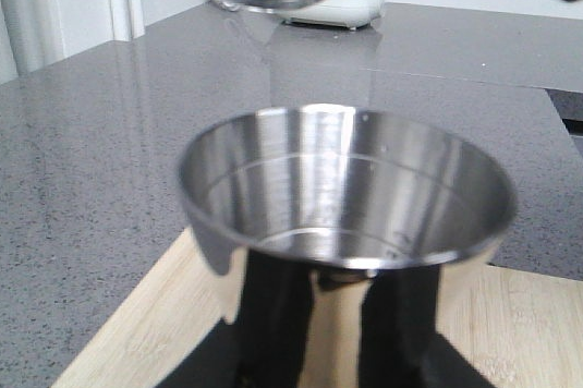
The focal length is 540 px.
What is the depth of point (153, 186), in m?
0.422
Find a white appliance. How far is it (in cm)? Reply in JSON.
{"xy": [356, 3], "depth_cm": 93.8}
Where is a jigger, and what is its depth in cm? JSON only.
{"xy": [335, 215], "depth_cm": 13.2}
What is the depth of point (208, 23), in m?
0.951
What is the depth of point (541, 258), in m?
0.368
